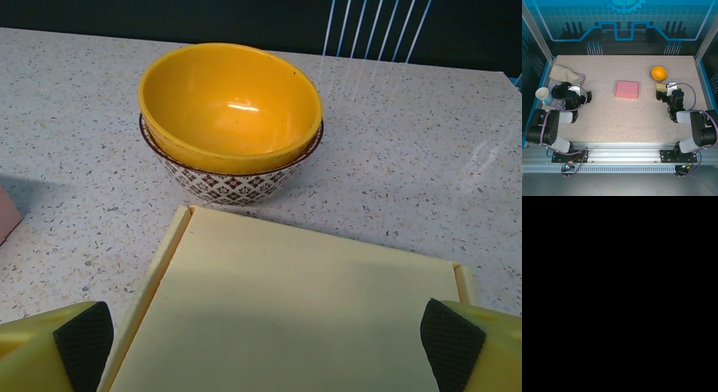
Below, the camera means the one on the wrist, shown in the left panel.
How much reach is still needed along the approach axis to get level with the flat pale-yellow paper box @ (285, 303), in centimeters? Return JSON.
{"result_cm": 3.9}
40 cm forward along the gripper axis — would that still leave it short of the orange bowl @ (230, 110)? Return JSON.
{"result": false}
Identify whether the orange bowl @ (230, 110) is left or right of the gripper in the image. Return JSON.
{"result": "left"}
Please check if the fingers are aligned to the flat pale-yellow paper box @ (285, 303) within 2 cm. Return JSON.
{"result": false}
